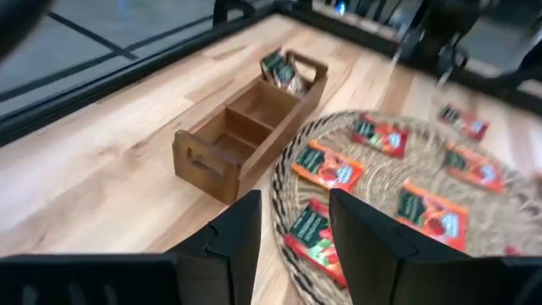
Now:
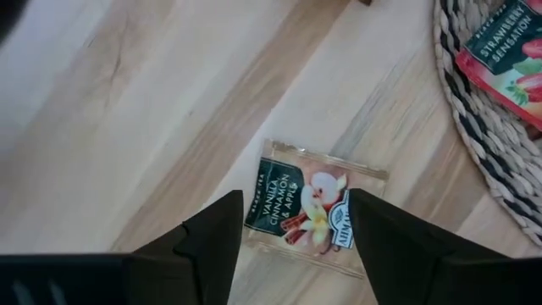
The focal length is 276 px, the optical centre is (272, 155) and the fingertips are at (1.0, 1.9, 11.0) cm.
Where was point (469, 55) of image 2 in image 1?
[293, 237]
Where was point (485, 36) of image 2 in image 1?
[299, 226]
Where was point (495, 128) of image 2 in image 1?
[316, 282]
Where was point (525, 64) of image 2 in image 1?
[323, 242]
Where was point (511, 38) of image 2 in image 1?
[312, 228]
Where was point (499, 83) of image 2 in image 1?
[311, 253]
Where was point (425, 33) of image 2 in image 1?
[268, 225]
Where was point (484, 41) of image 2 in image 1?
[299, 229]
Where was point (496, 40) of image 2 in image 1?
[305, 229]
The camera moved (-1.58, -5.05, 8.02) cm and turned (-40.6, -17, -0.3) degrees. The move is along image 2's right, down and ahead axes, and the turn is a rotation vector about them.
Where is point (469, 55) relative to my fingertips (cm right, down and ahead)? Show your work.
In image 1: (293, 237)
Lens distortion: small
Corrected for the turn = (293, 237) rotated by (40.6, 17, 0.3) degrees = (387, 29)
Shift in x = 387 - 469 = -82 px
Pixels from centre = 387 - 272 = 115 px
Depth = (focal length · move right - pixels from centre · move ahead) / shift = (276 · (-1.58) - 115 · 8.02) / (-82) = (-436.08 - 922.3) / (-82) = -1358.38 / (-82) = 16.6 cm
Right of the camera ≈ 12.1 cm
Down from the camera ≈ -6.1 cm
From the fingertips = (right, down, depth) - fingertips = (12.1, -6.1, 16.6) - (1.0, 1.9, 11.0) = (11.1, -8.0, 5.6) cm
Is that point where the fingertips would close? no
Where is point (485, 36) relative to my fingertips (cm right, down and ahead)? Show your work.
In image 1: (299, 226)
Lens distortion: small
Corrected for the turn = (299, 226) rotated by (40.6, 17, 0.3) degrees = (397, 15)
Shift in x = 397 - 485 = -88 px
Pixels from centre = 397 - 272 = 125 px
Depth = (focal length · move right - pixels from centre · move ahead) / shift = (276 · (-1.58) - 125 · 8.02) / (-88) = (-436.08 - 1002.5) / (-88) = -1438.58 / (-88) = 16.3 cm
Right of the camera ≈ 12.8 cm
Down from the camera ≈ -7.2 cm
From the fingertips = (right, down, depth) - fingertips = (12.8, -7.2, 16.3) - (1.0, 1.9, 11.0) = (11.8, -9.1, 5.3) cm
Is that point where the fingertips would close? no
